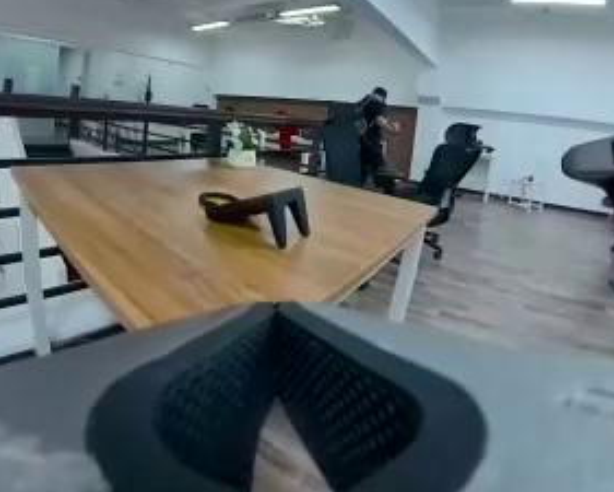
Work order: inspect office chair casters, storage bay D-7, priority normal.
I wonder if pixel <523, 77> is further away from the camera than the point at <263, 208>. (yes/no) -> Yes
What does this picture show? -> It shows a gripper's view of a wooden table in an office space, with a person and some black chairs behind it.
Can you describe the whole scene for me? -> This is an open, office-like room with white walls, ceiling lights and a grey wood-look floor. A wooden table stands by a dark railing, holding a potted plant and a dark object with two prongs. Black office chairs are nearby, and a person in dark clothing is in the background.
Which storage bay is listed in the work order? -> The work order lists storage bay D-7.
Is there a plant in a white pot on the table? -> Yes, there is.
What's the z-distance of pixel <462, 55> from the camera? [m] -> Seen from the camera, pixel <462, 55> lies at a depth of 4.35 m.
